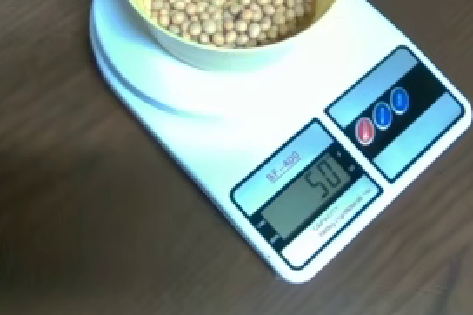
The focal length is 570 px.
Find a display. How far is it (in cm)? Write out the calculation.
Pixel: (319, 185)
Opposite edges: (273, 225), (340, 165)
Apparent size = √((340 - 273)² + (225 - 165)²) = 90 px
True size ≈ 5.0 cm
Depth = focal length · true size / apparent size = 570 · 5.0 / 90 = 31.7 cm
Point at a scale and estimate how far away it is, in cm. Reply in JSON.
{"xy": [303, 138], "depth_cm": 31.1}
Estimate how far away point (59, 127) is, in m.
0.33
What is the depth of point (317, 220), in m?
0.30
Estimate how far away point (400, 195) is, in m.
0.32
